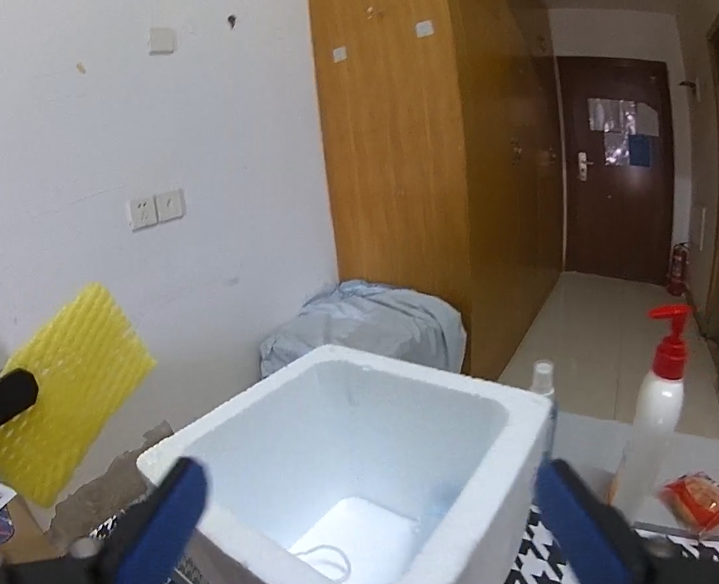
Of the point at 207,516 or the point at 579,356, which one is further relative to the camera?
the point at 579,356

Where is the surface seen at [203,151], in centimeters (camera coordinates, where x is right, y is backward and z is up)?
(-47.7, -112.5, 44.3)

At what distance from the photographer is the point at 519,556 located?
25.7 centimetres

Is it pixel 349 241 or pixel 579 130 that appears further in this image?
pixel 579 130

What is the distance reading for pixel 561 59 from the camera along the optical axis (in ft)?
9.36

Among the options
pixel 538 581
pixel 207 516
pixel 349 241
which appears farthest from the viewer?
pixel 349 241

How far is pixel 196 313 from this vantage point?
117.3cm

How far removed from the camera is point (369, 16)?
1.25 meters

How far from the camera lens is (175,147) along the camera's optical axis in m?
1.05

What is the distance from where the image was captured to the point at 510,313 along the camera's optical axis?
190.6cm

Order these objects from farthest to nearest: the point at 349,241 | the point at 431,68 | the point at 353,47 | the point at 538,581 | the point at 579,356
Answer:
the point at 579,356
the point at 349,241
the point at 353,47
the point at 431,68
the point at 538,581

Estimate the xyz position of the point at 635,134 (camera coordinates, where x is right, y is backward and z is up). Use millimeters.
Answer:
(2345, -2693, 1460)

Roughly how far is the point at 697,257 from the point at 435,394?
328.2 cm

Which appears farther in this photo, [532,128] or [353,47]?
[532,128]

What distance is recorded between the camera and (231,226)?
1.25 m

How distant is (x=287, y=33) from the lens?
1.30m

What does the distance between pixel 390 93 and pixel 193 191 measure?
75.4 cm

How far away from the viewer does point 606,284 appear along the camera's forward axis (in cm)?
303.6

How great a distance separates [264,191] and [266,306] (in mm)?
403

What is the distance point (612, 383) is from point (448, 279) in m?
1.08

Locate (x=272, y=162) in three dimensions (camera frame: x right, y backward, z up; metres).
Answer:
(-0.305, -1.355, 0.464)

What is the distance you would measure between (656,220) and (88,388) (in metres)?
3.86

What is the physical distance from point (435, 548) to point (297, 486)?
0.571ft
